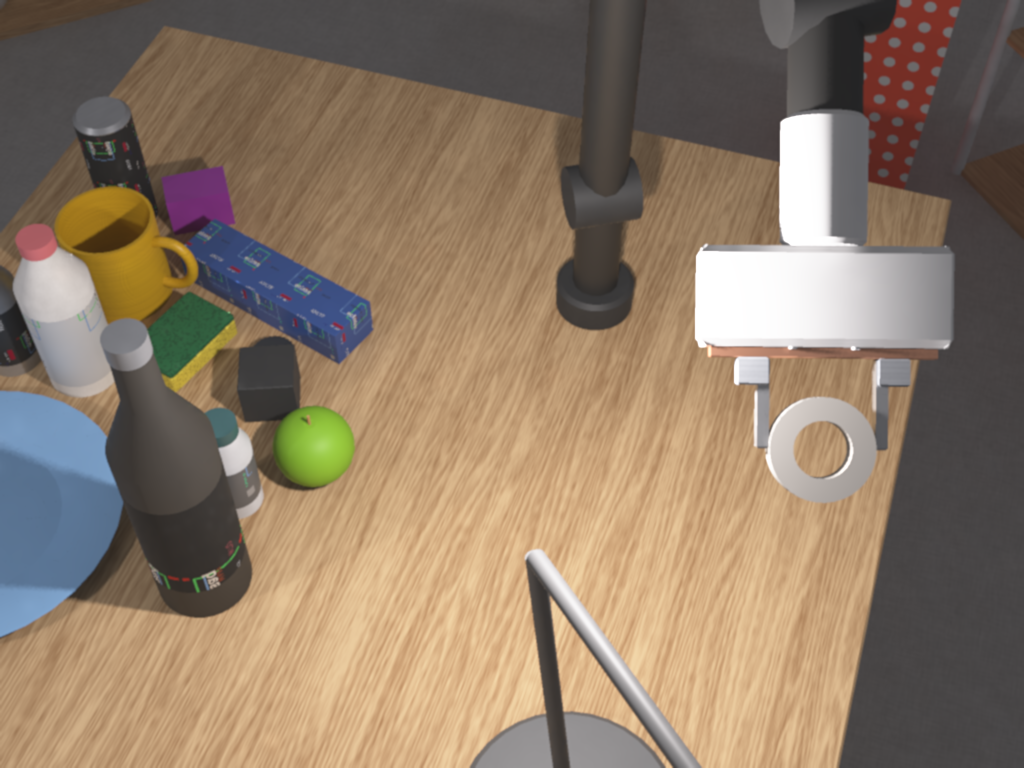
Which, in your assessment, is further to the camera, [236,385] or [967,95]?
[967,95]

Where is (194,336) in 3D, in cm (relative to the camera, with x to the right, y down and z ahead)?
(-28.6, -4.3, 124.5)

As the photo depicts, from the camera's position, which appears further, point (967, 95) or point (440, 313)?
point (967, 95)

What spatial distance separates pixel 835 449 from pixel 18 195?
1.610m

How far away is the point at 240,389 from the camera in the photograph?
1.181 m

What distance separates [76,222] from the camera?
1.275m

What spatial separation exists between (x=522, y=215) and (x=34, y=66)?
149.8cm

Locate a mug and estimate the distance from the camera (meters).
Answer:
(127, 269), 1.239 meters

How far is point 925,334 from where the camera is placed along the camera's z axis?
2.459ft

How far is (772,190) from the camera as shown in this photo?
1400mm

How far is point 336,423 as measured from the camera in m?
1.146

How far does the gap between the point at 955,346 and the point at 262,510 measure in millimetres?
1304

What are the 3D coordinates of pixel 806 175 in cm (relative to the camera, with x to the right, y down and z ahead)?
(15.9, -11.3, 74.8)

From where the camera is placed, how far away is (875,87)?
2.092 m

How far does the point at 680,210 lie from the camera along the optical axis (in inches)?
54.41

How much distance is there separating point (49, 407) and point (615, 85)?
22.21 inches

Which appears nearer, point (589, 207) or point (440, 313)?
point (589, 207)

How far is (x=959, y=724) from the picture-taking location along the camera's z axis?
172.4 centimetres
